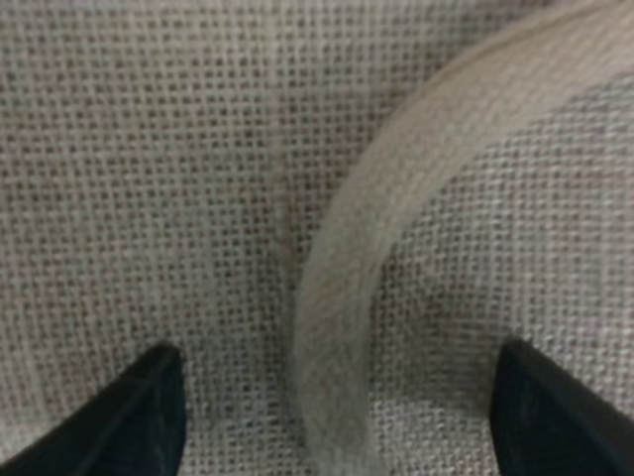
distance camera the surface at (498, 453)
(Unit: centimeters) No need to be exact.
That's 12 centimeters.

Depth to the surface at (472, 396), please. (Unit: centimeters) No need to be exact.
It's roughly 13 centimeters from the lens.

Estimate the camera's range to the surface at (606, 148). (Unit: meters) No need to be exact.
The surface at (606, 148) sits about 0.12 meters away.

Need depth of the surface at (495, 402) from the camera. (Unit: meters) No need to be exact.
About 0.12 meters.

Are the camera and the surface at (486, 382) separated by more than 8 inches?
nope

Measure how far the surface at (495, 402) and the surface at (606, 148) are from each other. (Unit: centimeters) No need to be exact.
Approximately 5 centimeters.

